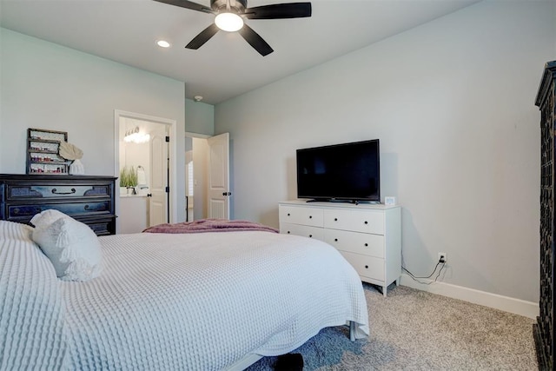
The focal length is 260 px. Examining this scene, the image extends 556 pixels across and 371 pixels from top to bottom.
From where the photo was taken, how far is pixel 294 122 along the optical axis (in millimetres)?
3863

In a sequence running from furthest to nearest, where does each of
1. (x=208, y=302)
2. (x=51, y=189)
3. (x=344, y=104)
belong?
1. (x=344, y=104)
2. (x=51, y=189)
3. (x=208, y=302)

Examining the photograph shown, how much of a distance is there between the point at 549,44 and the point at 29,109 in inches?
194

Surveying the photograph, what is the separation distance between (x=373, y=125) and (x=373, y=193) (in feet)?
2.72

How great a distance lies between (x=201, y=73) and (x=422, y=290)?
3.91m

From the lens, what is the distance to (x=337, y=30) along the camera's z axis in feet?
9.07

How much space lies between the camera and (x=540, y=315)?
1727 millimetres

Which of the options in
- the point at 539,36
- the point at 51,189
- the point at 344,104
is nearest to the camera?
the point at 539,36

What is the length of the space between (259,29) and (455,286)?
319 cm

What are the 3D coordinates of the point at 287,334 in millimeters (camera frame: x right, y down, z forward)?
(45, 731, 1281)

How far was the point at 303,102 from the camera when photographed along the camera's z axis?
12.3 ft

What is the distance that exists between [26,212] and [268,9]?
2852mm

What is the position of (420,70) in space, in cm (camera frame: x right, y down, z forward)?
(147, -118, 268)

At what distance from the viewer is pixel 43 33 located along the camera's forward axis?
9.21 feet

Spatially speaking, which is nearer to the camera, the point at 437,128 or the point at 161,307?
the point at 161,307

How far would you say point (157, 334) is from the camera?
85 centimetres

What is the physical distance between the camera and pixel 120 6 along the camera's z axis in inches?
93.5

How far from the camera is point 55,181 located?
2.60m

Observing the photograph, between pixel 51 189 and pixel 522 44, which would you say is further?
pixel 51 189

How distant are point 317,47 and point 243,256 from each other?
2.75m

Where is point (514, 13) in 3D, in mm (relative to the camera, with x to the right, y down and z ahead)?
(1988, -1444, 2186)

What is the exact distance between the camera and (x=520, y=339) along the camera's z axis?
177 centimetres

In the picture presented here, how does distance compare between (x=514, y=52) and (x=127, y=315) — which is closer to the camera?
(x=127, y=315)
